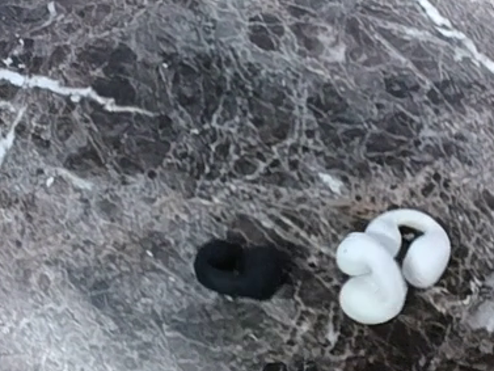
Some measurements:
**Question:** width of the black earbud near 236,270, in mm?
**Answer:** roughly 15 millimetres

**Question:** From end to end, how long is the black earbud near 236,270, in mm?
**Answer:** Probably 29 millimetres.

